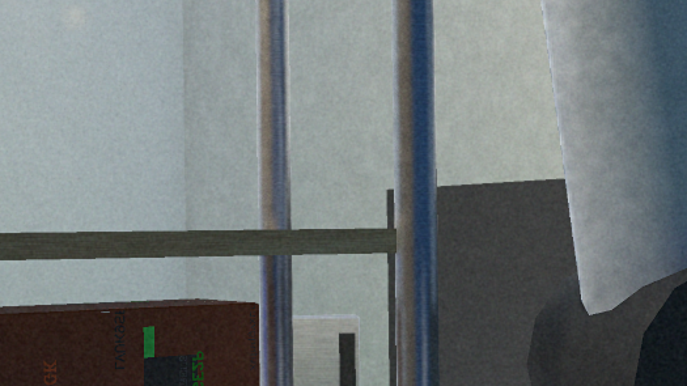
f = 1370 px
<question>Work out how far the surface at column 141, row 312 is from the camera's viewpoint. Use a full sentence.</question>
<answer>The surface at column 141, row 312 appears at a camera distance of 23.3 in.</answer>
<question>Let me know the depth of the surface at column 30, row 314. Use a full sentence.</question>
<answer>Looking through the camera, the surface at column 30, row 314 is about 22.2 in away.</answer>
<question>Distance between the surface at column 141, row 312 and the surface at column 30, row 314 please
Use a full sentence.</question>
<answer>Measured point to point, the surface at column 141, row 312 and the surface at column 30, row 314 are 2.0 in apart.</answer>
<question>How long would a straight line from the surface at column 651, row 377 to the surface at column 272, row 128 be? Use a full sentence.</question>
<answer>The segment joining the surface at column 651, row 377 and the surface at column 272, row 128 has a length of 10.6 in.</answer>
<question>How much distance separates the camera from the surface at column 683, row 224? Use a full sentence.</question>
<answer>The surface at column 683, row 224 sits 20.8 in from the camera.</answer>
